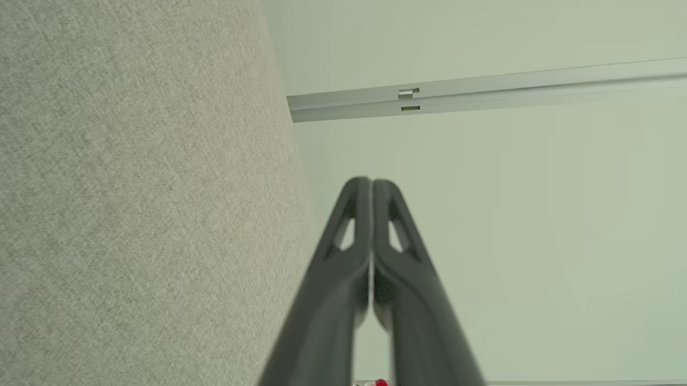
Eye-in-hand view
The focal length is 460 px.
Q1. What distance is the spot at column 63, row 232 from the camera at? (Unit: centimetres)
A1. about 16.8 cm

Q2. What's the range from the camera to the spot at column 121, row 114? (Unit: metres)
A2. about 0.196 m

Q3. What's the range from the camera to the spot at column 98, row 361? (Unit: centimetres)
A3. about 18.5 cm

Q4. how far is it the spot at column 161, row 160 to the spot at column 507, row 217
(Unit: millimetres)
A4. about 768 mm

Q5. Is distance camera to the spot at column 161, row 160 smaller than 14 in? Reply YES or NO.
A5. YES

